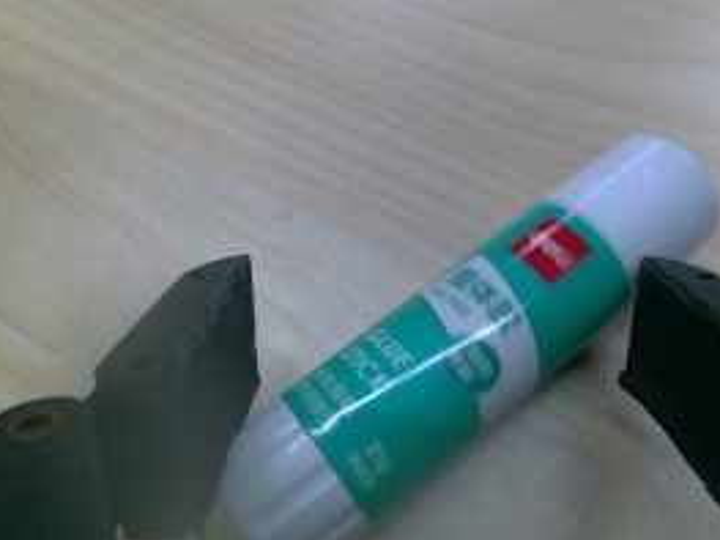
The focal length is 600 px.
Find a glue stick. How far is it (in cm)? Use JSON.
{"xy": [360, 431], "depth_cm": 9.2}
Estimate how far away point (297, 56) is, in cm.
15.6
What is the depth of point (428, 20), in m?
0.16
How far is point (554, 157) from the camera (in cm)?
14.0
